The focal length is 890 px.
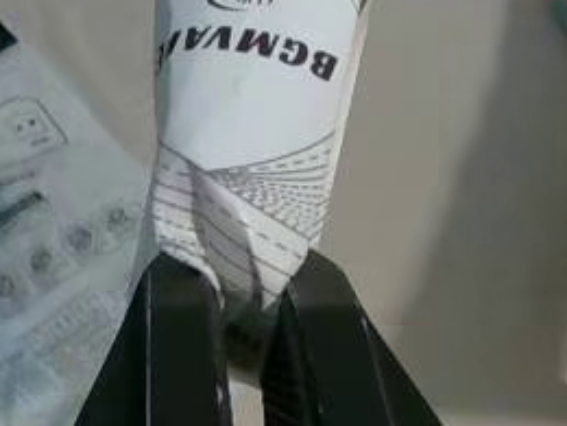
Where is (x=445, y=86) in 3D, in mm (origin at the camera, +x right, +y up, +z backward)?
(100, 79, -575)

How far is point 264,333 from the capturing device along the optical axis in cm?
10.0

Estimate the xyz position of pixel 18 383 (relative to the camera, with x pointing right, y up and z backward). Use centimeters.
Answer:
(-12.5, -8.1, -42.0)

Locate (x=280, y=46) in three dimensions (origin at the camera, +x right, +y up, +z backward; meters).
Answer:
(0.000, 0.020, -0.109)

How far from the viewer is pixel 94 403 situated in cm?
7.8

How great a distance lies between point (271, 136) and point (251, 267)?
1.6 cm

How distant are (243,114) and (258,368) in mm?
29

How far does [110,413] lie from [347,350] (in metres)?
0.02

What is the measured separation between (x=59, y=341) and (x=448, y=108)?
273mm

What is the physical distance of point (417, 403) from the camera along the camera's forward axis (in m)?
0.08

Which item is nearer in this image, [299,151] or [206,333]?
[206,333]

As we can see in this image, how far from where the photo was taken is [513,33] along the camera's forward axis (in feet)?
2.02

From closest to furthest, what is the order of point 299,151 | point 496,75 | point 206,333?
point 206,333, point 299,151, point 496,75

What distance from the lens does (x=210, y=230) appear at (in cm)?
10.0

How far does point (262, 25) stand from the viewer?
11.0 cm

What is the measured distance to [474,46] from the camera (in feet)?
1.98

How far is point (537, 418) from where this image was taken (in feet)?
1.43

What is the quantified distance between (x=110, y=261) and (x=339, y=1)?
369 mm

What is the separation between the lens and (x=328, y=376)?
81 mm

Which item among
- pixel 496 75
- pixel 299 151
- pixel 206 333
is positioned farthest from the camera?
pixel 496 75
